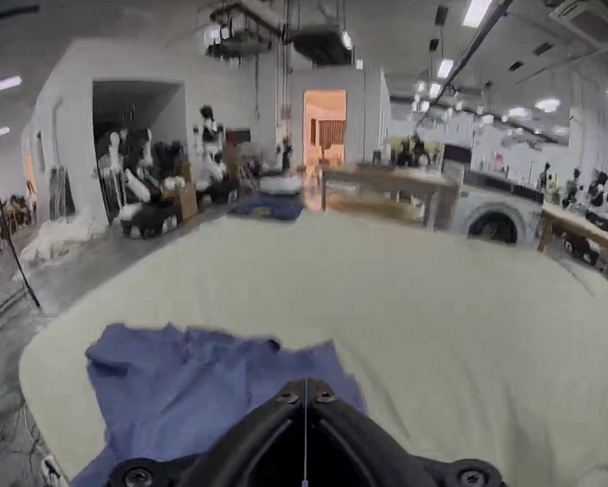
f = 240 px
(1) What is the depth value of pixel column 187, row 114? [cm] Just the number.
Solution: 395.0
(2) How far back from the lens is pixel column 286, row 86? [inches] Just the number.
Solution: 215.0
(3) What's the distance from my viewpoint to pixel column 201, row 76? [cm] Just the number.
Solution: 398.1
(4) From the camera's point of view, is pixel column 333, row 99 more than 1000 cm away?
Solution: nope
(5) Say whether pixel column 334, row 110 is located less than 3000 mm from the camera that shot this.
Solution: nope
